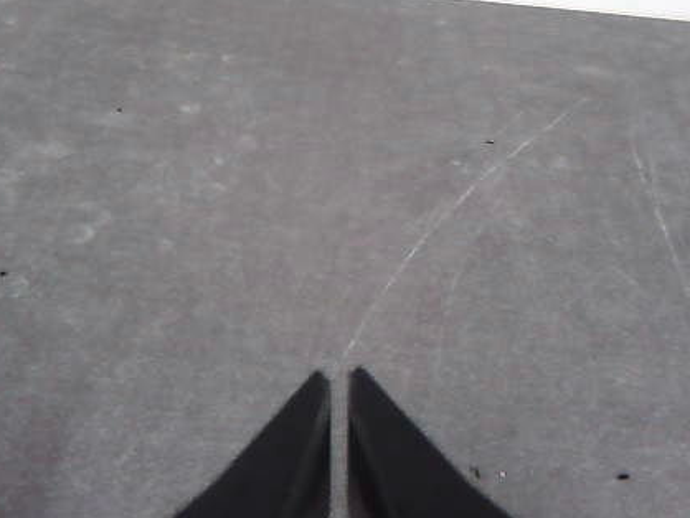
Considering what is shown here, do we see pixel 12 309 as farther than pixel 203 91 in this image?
No

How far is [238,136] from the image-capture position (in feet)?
1.41

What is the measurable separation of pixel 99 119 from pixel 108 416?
0.723 ft

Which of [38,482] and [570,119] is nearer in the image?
[38,482]

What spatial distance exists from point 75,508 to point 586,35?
0.59 m

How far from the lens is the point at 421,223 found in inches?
15.00

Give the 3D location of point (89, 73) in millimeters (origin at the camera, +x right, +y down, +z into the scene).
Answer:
(-163, -119, 469)

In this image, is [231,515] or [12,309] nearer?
[231,515]

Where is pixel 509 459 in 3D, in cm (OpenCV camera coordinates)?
(5.8, 7.0, 26.8)

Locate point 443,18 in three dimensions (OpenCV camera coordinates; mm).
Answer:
(86, -211, 644)

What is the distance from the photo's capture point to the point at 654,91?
0.57 meters

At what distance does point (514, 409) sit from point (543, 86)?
1.089 ft

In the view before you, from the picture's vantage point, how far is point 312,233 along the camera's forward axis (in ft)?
1.19

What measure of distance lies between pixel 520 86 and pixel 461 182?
0.16 meters

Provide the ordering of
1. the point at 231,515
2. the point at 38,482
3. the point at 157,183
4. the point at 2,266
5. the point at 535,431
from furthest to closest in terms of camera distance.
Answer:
the point at 157,183 → the point at 2,266 → the point at 535,431 → the point at 38,482 → the point at 231,515

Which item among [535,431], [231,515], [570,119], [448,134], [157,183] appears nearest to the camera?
[231,515]

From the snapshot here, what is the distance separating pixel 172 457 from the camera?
9.82 inches

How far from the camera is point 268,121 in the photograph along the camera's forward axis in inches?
17.66

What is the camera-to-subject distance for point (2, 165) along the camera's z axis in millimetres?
372

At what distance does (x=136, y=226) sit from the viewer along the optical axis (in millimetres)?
346

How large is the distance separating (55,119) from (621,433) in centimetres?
33.0

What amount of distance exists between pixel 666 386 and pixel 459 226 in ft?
0.40

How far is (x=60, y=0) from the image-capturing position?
1.840ft
